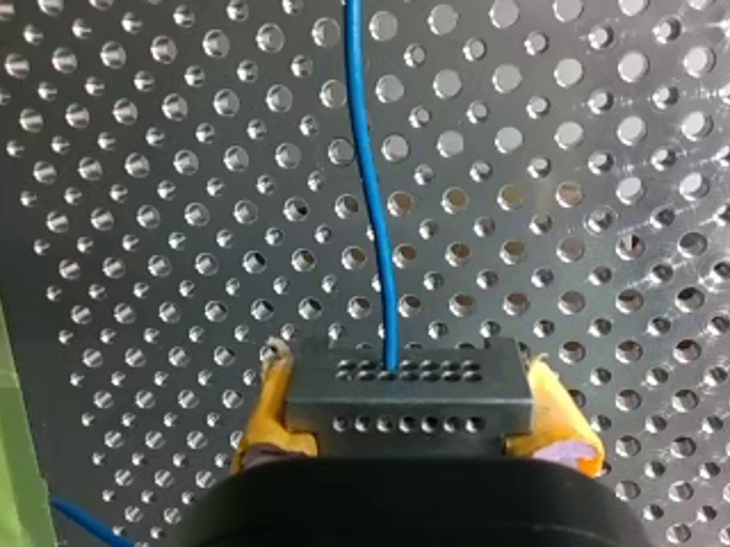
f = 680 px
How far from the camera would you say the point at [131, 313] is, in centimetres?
~29.0 centimetres
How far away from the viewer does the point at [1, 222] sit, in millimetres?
~289 millimetres
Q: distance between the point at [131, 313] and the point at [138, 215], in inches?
~1.7 inches
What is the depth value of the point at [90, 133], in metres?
~0.268 metres
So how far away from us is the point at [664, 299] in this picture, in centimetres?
~24.1 centimetres
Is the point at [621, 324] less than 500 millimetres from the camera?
yes
